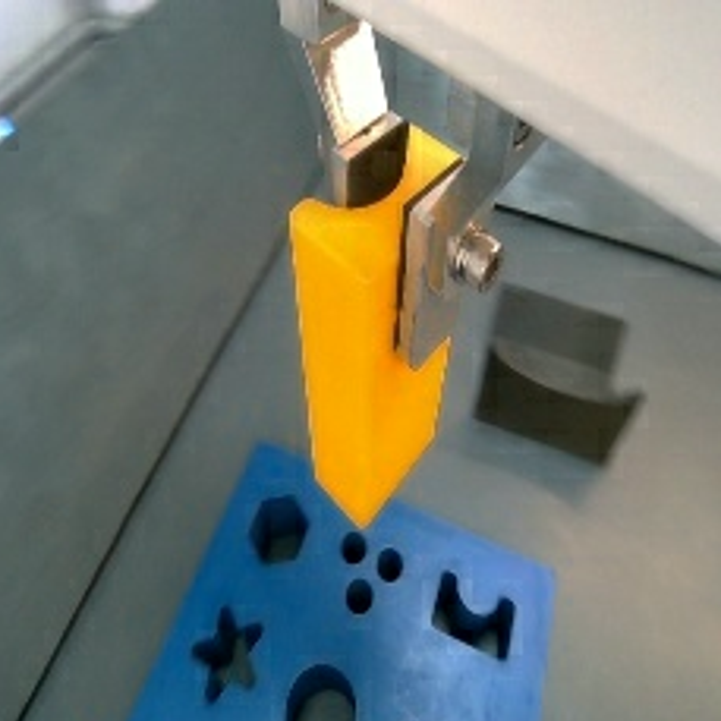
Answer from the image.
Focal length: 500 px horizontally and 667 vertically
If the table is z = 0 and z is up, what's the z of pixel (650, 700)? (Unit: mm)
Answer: 0 mm
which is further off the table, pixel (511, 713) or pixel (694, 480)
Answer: pixel (511, 713)
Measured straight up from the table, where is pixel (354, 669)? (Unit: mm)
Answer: 49 mm
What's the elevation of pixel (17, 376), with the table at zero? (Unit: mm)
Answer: 119 mm
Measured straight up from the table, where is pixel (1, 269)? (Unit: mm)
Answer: 159 mm
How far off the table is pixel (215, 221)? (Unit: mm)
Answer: 69 mm
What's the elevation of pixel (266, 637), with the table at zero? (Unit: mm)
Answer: 49 mm
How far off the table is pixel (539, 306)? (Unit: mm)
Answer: 30 mm
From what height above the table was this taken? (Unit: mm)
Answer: 367 mm
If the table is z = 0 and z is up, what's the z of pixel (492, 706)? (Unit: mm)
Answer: 49 mm
